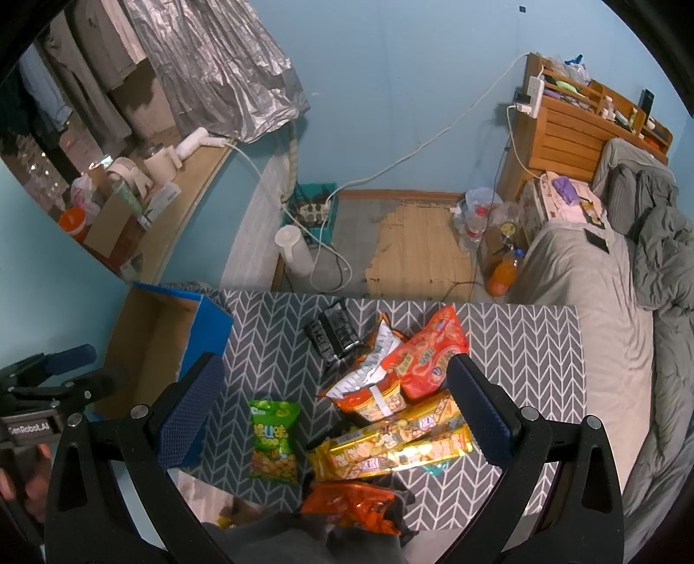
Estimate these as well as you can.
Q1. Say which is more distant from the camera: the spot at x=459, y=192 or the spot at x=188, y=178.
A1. the spot at x=459, y=192

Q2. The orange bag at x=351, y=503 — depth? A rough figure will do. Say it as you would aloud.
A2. two hundred forty-seven millimetres

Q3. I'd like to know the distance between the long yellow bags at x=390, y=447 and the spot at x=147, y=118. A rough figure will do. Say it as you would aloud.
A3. one thousand seven hundred eighty-six millimetres

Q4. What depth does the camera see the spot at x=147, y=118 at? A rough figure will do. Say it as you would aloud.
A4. one thousand thirty-nine millimetres

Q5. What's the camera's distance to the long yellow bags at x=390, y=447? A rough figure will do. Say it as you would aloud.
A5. two hundred eighty-seven millimetres

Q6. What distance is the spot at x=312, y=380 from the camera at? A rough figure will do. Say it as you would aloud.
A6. four hundred ten millimetres

